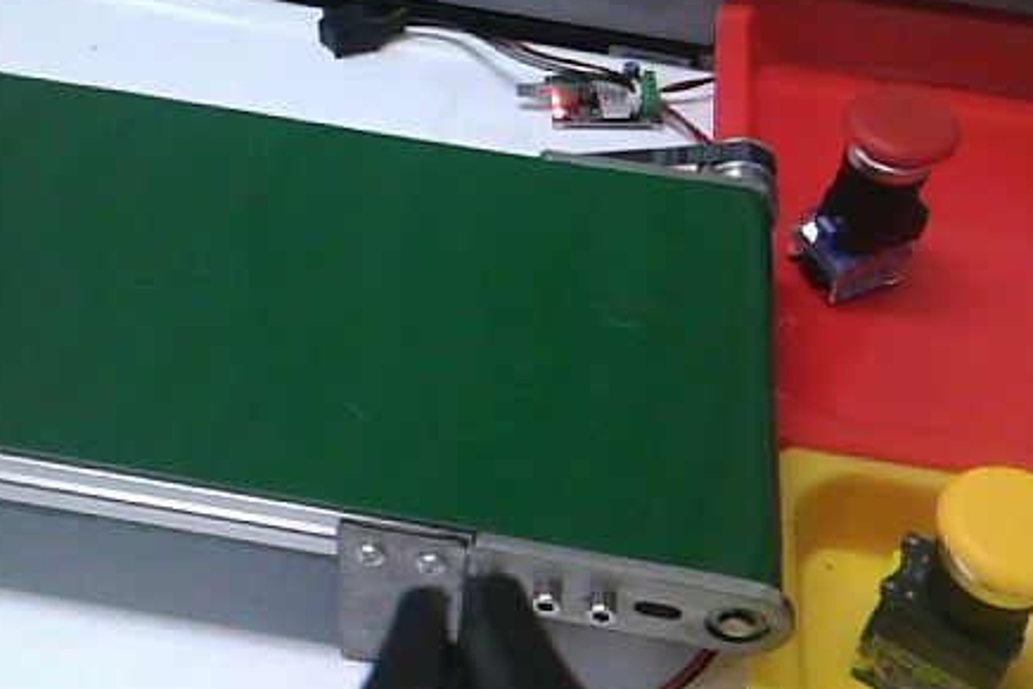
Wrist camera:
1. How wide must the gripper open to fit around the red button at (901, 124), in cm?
3.6 cm
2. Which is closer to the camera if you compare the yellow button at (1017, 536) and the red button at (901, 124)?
the yellow button
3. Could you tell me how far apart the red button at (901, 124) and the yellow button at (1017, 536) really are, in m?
0.160 m
